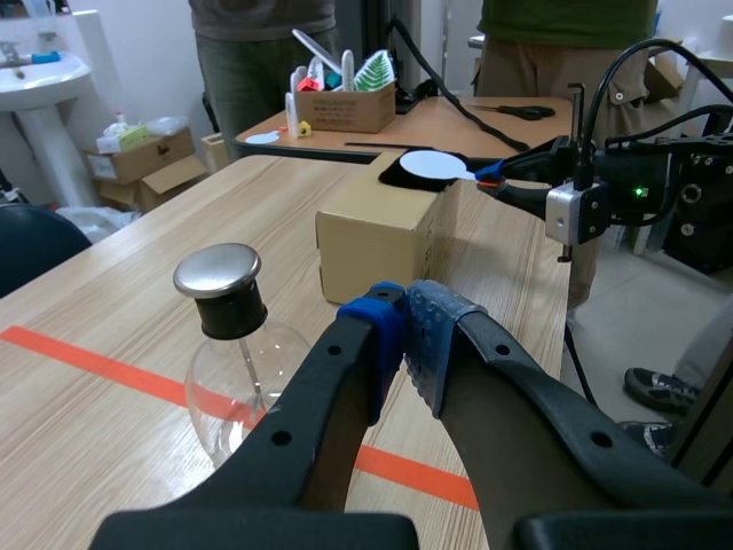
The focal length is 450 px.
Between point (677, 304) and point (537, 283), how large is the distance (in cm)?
137.7

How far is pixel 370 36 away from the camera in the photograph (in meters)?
1.06

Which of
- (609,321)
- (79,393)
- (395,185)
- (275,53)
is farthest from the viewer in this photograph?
(609,321)

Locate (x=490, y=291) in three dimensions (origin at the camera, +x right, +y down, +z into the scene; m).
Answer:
(0.128, 0.008, 0.480)

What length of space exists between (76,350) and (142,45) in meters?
2.22

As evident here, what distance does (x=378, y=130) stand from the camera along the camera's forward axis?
3.039 ft

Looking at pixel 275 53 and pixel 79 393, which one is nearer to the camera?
pixel 79 393

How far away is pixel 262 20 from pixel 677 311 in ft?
5.16

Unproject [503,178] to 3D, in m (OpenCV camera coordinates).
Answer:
(0.131, -0.105, 0.443)

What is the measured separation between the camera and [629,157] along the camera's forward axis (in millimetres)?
373

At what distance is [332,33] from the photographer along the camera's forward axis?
1.21 meters

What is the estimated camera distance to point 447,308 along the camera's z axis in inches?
4.13

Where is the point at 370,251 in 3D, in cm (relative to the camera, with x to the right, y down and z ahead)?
(0.0, -3.0, 42.0)

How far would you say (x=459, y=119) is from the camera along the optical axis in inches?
38.41

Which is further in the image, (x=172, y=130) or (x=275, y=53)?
(x=172, y=130)

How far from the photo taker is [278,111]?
4.334 feet

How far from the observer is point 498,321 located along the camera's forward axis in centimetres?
44.0

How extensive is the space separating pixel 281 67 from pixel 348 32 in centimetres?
22.8

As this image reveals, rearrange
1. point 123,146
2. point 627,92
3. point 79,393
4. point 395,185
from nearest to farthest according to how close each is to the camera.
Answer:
point 79,393, point 395,185, point 627,92, point 123,146

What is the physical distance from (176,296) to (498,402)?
1.573 feet

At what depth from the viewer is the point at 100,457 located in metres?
0.34

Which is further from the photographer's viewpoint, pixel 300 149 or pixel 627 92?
pixel 627 92

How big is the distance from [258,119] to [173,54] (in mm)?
1352
